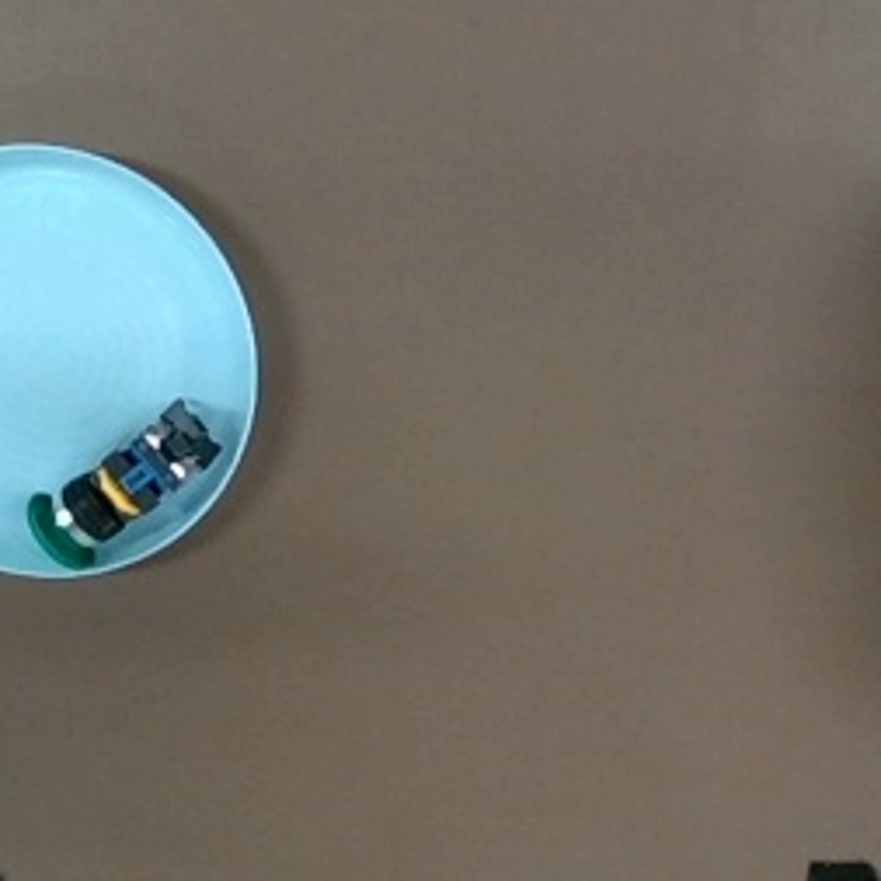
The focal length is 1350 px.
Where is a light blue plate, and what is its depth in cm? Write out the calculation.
Pixel: (29, 297)
Opposite edges: (41, 147), (41, 576)
Apparent size = 576 − 147 = 429 px
True size ≈ 18.3 cm
Depth = focal length × true size / apparent size = 1350 × 18.3 / 429 = 57.6 cm
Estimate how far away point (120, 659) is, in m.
0.608
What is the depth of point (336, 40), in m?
0.560
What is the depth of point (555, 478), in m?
0.587
